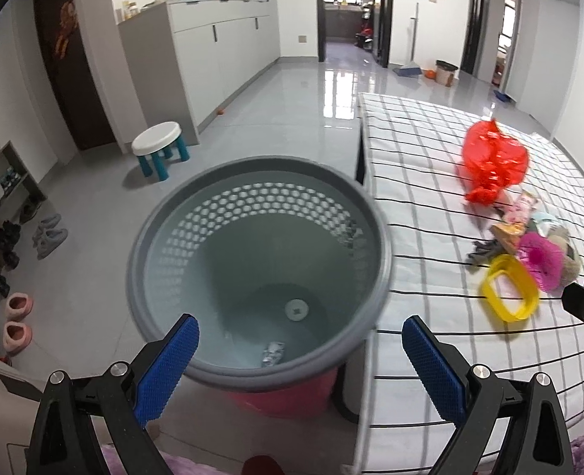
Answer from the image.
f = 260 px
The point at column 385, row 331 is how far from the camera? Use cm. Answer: ~18.8 centimeters
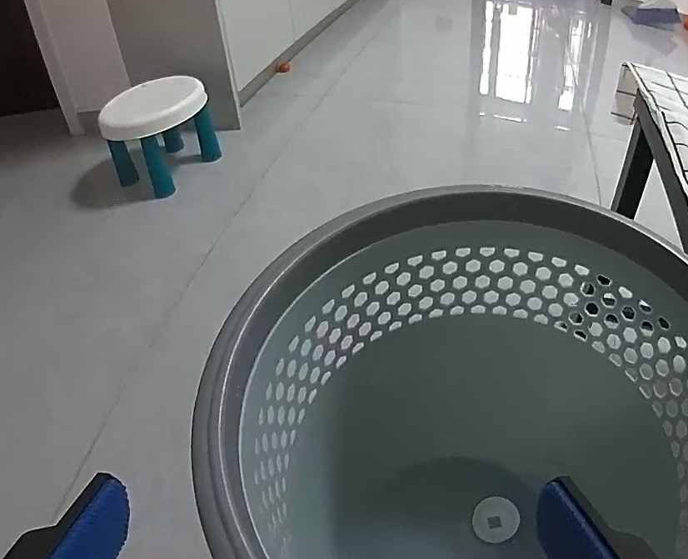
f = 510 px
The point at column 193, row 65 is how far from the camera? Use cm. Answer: ~122.0 centimeters
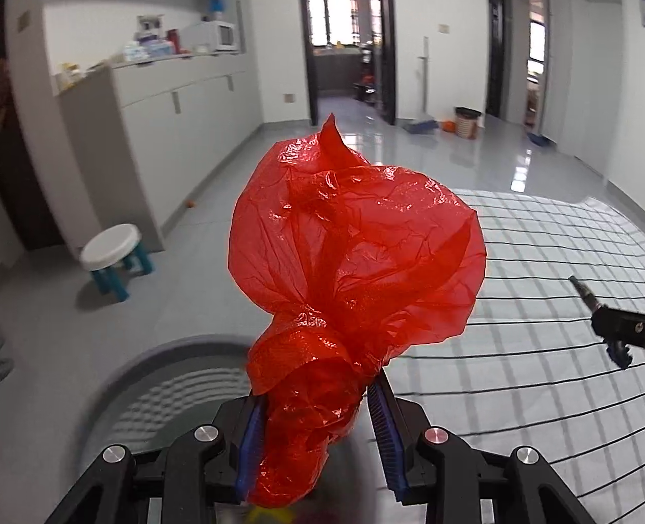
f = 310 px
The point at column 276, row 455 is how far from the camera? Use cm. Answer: ~8.7 centimeters
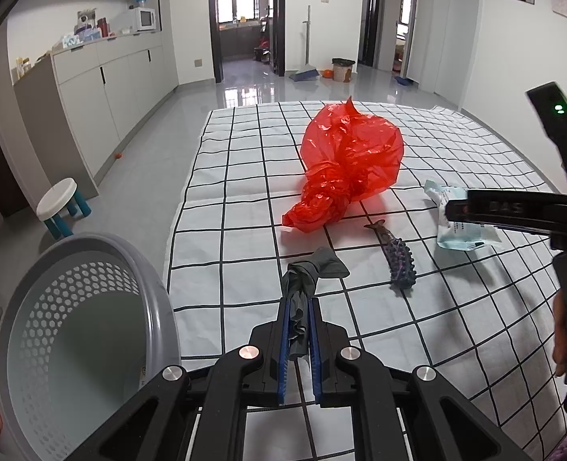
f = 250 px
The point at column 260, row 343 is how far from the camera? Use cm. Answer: ~8.5 centimeters
